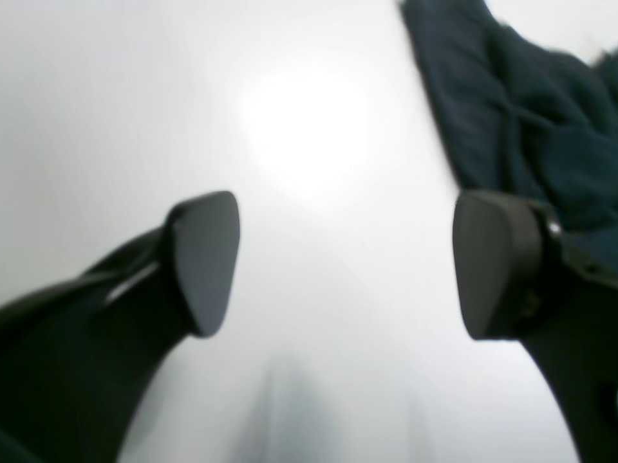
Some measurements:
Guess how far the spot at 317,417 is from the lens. 18.4 cm.
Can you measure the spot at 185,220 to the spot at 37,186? 14.0 cm.
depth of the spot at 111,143 19.0 cm.
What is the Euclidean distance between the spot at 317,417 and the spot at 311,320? 5.0 cm.
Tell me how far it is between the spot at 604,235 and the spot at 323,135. 24.8 cm.
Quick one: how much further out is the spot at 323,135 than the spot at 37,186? 4.7 cm.
